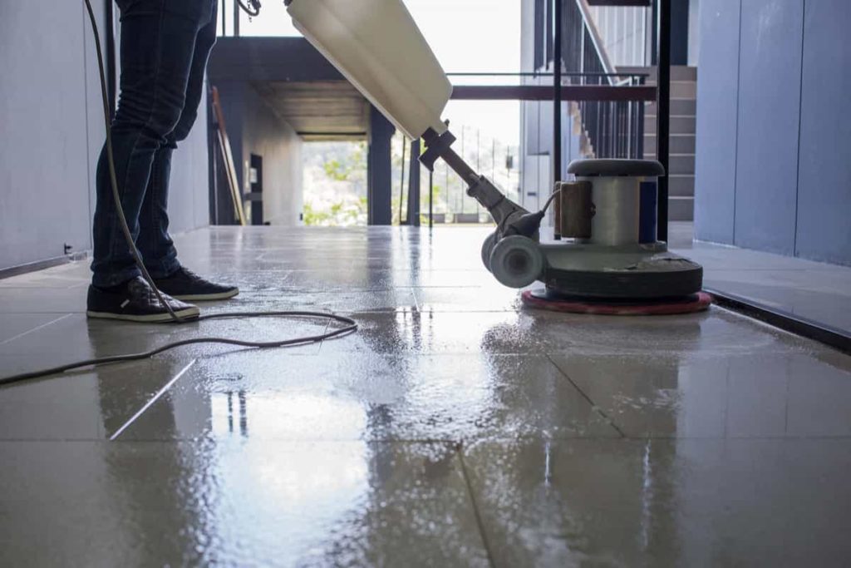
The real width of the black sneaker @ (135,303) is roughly 11 cm.
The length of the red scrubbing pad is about 44 cm.
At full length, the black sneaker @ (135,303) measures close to 26 cm.
